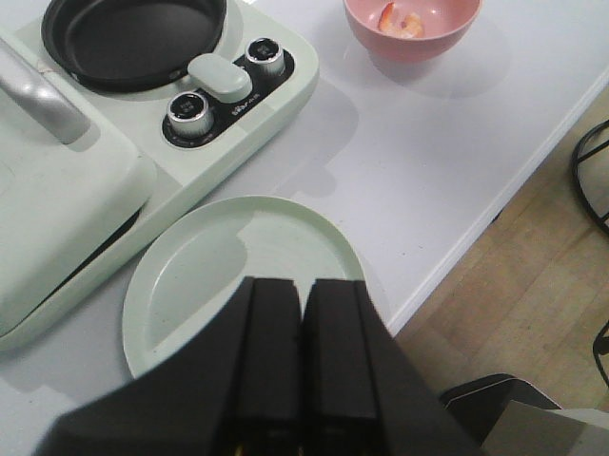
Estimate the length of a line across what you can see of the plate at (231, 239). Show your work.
Physical span ≈ 17.2 cm
Opposite edges: (124, 310), (332, 225)
Apparent span = √((332 − 124)² + (310 − 225)²) = 225 px
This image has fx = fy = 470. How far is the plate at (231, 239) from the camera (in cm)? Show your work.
Distance from the camera = focal length × physical span / apparent span = 470 × 17.2 / 225 = 35.9 cm
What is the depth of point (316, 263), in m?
0.38
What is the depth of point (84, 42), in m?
0.44
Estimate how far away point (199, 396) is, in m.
0.07
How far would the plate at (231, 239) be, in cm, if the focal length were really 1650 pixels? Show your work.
Distance from the camera = focal length × physical span / apparent span = 1650 × 17.2 / 225 = 126.1 cm
